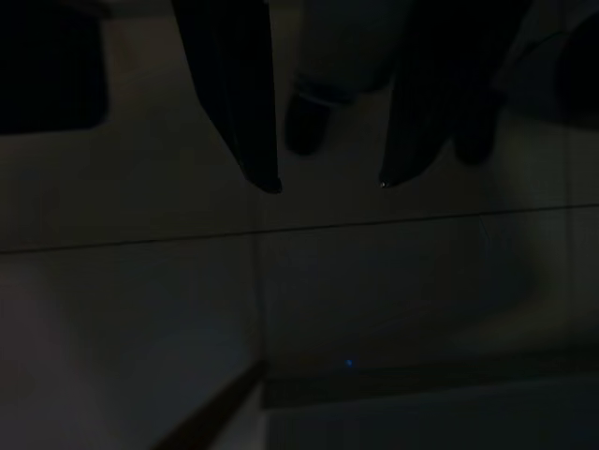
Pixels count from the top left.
checking depth order, the surface at (399, 171) or the surface at (550, 212) nearer the camera? Answer in a sentence. Pretty sure it's the surface at (399, 171).
What distance is the tiled floor at pixel (280, 299) from the camera at? Roughly is fine. Tell me briefly. Close to 69cm.
How far off is the surface at (241, 299) from whoever took this picture? Roughly is fine. Answer in a sentence. Its depth is about 69cm.
